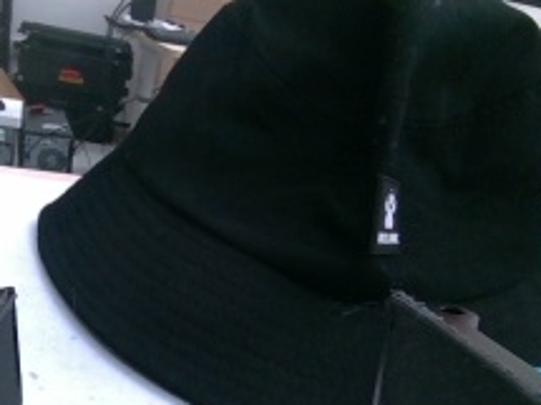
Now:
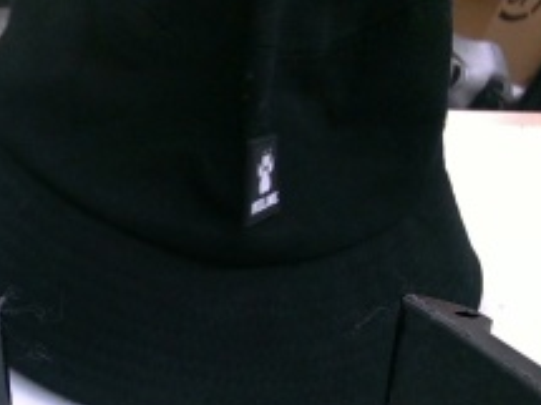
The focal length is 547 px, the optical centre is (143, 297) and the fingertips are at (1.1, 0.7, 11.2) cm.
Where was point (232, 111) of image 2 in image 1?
[359, 160]
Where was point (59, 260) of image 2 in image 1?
[188, 277]
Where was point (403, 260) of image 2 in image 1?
[521, 323]
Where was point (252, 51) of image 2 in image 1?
[383, 104]
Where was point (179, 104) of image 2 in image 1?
[310, 153]
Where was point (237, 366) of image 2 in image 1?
[356, 389]
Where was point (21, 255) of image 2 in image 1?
[153, 271]
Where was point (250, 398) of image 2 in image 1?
out of view
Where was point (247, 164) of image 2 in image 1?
[376, 195]
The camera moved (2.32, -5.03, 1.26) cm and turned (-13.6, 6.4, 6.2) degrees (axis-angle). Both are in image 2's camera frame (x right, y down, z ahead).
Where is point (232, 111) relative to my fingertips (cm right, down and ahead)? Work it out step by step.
Same point in image 1: (359, 160)
Lens distortion: small
Corrected for the turn = (359, 160) rotated by (13.6, -6.4, -6.2) degrees = (284, -3)
Disparity in y = -3 - 111 = -114 px
Pixels from centre = -3 - 297 = -300 px
Depth = (focal length * move down - pixels from centre * move ahead) / disparity = (547 * (-5.03) - (-300) * 1.26) / (-114) = (-2751.41 - (-378)) / (-114) = -2373.41 / (-114) = 20.8 cm
Right of the camera = (x - centre x) * depth / focal length = (232 - 143) * 20.8 / 547 = 3.4 cm
Down from the camera = (y - centre y) * depth / focal length = (111 - 297) * 20.8 / 547 = -7.1 cm
Offset = (right, down, depth) - fingertips = (3.4, -7.1, 20.8) - (1.1, 0.7, 11.2) = (2.3, -7.8, 9.6) cm
Between the fingers? no
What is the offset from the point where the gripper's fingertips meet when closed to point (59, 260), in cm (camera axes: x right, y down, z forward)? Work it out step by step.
Same point in image 1: (188, 277)
Lens distortion: small
Corrected for the turn = (188, 277) rotated by (13.6, -6.4, -6.2) degrees = (117, 142)
Disparity in y = 142 - 260 = -118 px
Pixels from centre = 142 - 297 = -155 px
Depth = (focal length * move down - pixels from centre * move ahead) / disparity = (547 * (-5.03) - (-155) * 1.26) / (-118) = (-2751.41 - (-195.3)) / (-118) = -2556.11 / (-118) = 21.7 cm
Right of the camera = (x - centre x) * depth / focal length = (59 - 143) * 21.7 / 547 = -3.3 cm
Down from the camera = (y - centre y) * depth / focal length = (260 - 297) * 21.7 / 547 = -1.5 cm
Offset = (right, down, depth) - fingertips = (-3.3, -1.5, 21.7) - (1.1, 0.7, 11.2) = (-4.4, -2.2, 10.5) cm
Between the fingers? no
